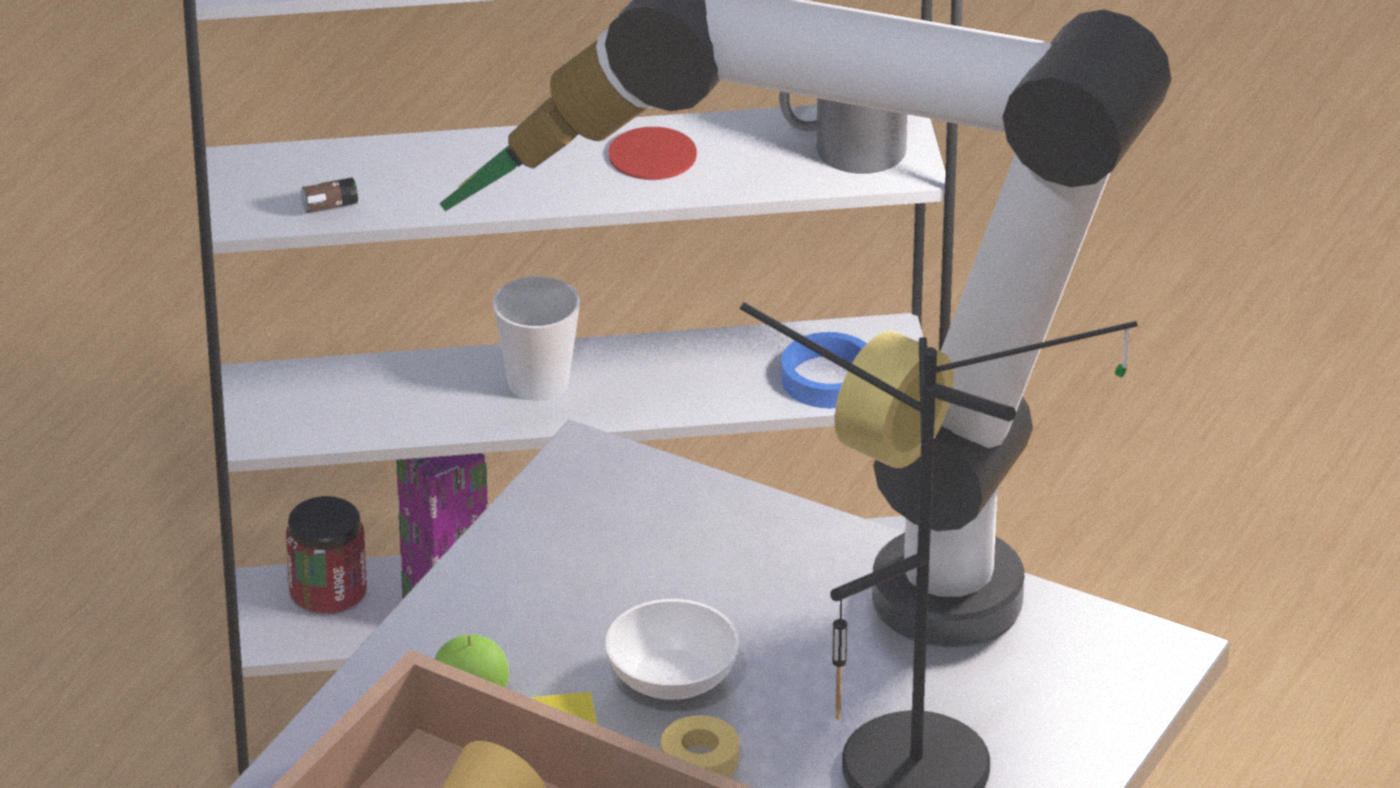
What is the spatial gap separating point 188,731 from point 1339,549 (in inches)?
51.57

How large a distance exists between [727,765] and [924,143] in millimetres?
913

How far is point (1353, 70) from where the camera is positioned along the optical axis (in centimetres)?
654.8

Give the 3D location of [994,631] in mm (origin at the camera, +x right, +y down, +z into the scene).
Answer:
(255, 206, 4446)

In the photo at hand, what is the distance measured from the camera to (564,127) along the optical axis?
4.38 meters

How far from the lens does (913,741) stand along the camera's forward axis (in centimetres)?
429.3

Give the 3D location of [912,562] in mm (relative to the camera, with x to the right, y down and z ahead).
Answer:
(172, 136, 4155)

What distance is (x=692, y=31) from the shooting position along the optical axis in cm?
427.2

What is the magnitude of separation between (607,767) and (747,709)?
0.589ft

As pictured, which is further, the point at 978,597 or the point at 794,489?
the point at 794,489

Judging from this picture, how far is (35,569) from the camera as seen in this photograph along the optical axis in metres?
5.75

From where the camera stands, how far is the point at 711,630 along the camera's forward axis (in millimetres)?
4428

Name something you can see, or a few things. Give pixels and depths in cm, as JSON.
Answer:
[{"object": "bowl", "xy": [672, 648], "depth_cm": 443.5}]

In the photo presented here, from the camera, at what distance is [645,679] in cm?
435.0

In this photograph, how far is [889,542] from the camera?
14.771 feet

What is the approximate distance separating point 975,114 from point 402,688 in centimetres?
68.7

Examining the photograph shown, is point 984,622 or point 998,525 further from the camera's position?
point 998,525

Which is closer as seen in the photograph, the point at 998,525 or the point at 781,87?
the point at 781,87
